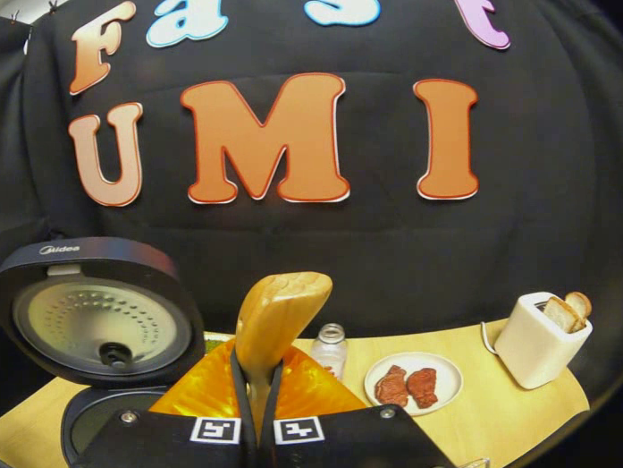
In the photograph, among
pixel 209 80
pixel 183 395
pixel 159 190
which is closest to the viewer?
pixel 183 395

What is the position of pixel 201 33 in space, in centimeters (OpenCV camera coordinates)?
(-23.9, -55.7, 49.4)

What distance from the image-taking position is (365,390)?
48.3cm

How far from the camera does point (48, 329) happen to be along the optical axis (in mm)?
185

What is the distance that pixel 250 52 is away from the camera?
1.686 feet

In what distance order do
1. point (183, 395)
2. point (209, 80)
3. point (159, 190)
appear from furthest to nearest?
point (159, 190) > point (209, 80) > point (183, 395)

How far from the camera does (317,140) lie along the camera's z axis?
1.894ft

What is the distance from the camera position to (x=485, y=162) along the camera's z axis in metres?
0.583

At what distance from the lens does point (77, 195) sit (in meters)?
0.690

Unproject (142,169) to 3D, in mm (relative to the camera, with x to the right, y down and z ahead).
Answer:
(-424, -184, 613)

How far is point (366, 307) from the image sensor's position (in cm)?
70.6

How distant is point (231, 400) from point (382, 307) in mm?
673

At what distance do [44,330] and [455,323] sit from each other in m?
0.893

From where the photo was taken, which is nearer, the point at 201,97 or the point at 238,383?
the point at 238,383

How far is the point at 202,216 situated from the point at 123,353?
0.454 meters

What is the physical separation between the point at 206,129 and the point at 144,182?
0.236 metres

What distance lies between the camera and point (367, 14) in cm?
47.9

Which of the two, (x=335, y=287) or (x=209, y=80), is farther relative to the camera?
(x=335, y=287)

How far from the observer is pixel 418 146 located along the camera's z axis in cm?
58.2

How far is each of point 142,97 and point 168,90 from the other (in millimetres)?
80

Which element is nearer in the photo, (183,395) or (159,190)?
(183,395)

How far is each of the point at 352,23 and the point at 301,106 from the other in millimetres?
282

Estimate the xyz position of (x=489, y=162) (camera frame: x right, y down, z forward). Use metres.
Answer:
(0.449, -0.181, 0.582)
